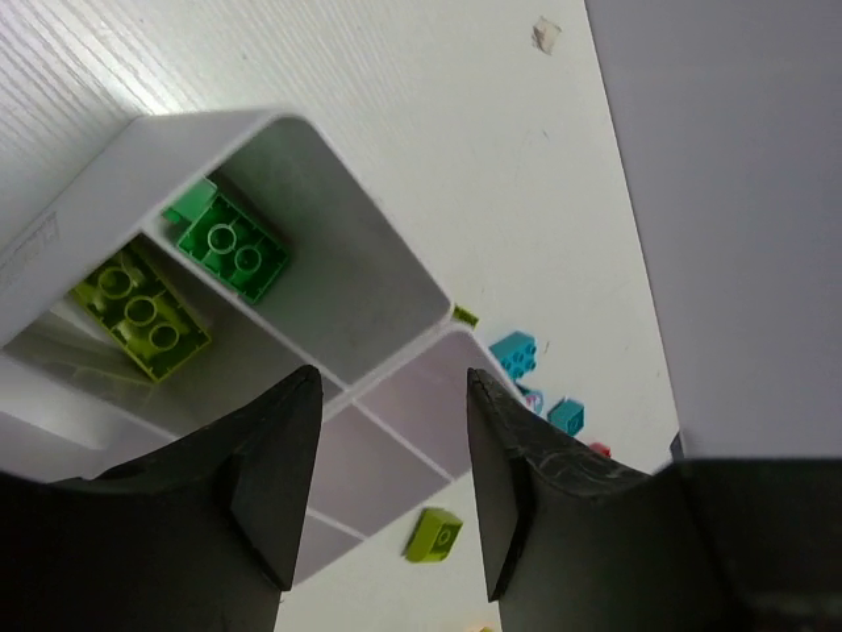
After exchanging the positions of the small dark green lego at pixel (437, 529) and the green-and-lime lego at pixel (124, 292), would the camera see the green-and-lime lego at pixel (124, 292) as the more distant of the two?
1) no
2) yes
2
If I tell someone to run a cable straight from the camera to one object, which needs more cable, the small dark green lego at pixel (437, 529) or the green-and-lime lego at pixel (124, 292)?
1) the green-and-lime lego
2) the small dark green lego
2
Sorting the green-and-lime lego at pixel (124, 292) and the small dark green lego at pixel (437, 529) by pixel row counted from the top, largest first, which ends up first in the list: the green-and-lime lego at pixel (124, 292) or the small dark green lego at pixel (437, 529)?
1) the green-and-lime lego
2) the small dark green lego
2
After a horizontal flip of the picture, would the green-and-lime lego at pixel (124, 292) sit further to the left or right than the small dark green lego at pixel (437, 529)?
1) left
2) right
2
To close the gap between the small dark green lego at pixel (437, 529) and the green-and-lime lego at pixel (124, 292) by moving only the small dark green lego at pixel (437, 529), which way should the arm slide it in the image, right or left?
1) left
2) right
1
